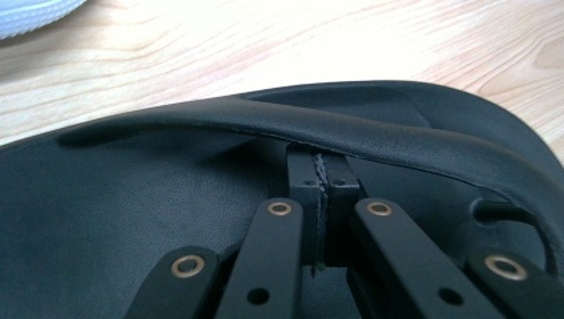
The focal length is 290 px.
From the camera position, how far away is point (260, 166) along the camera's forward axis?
0.13m

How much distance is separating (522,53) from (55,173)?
0.28m

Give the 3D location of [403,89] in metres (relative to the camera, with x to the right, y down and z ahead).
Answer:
(0.066, -0.038, 0.156)

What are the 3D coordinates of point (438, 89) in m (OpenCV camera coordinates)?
(0.086, -0.039, 0.159)

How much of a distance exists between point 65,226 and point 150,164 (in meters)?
0.04

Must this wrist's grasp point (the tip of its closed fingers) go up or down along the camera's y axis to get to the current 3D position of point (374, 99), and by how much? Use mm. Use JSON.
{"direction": "up", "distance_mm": 35}

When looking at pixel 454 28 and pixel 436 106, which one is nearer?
pixel 436 106

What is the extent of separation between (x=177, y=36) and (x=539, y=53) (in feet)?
0.78

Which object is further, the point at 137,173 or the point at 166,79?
the point at 166,79

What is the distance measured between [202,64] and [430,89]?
0.400 ft

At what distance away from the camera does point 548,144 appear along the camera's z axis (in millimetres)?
177

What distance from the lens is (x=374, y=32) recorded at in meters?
0.17

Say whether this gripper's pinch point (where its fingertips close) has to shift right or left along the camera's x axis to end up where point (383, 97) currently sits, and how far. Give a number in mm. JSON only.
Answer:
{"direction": "right", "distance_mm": 45}

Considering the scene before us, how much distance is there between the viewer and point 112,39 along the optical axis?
0.452ft

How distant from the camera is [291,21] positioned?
16.3cm

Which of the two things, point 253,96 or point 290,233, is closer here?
point 290,233

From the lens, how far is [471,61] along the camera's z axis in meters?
0.18

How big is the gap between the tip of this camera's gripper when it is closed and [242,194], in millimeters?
32

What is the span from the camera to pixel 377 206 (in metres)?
0.08

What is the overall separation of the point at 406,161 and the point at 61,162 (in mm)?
123

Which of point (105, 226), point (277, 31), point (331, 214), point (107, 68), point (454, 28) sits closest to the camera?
point (331, 214)

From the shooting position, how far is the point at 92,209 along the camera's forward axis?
0.349 ft

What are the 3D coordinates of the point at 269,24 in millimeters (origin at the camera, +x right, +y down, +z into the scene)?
(-7, -75, 160)

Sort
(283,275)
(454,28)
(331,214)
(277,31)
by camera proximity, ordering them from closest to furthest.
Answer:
1. (283,275)
2. (331,214)
3. (277,31)
4. (454,28)

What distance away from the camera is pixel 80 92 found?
127mm

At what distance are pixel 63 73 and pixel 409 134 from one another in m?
0.15

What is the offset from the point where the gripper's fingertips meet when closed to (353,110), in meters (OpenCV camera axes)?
(0.028, -0.028, 0.041)
